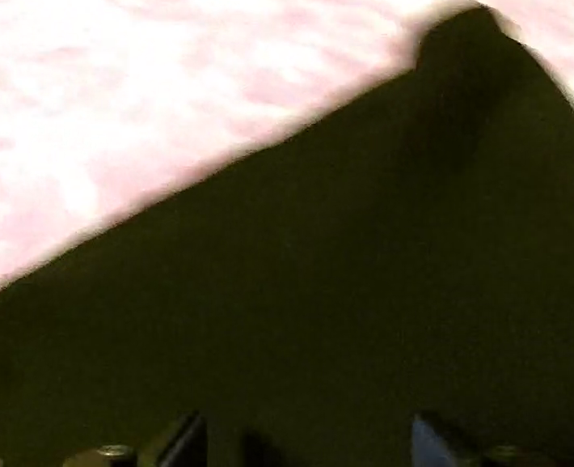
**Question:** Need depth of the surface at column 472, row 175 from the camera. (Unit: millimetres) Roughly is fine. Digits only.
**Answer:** 220

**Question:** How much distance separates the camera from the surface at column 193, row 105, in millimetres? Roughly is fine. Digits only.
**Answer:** 289

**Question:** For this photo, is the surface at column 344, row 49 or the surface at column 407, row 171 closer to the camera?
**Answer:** surface at column 407, row 171

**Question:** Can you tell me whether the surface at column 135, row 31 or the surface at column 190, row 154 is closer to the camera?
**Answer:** surface at column 190, row 154

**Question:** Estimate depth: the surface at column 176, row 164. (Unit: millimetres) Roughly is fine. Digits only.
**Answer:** 274

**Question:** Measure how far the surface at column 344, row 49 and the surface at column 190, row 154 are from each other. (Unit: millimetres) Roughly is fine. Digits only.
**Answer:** 91

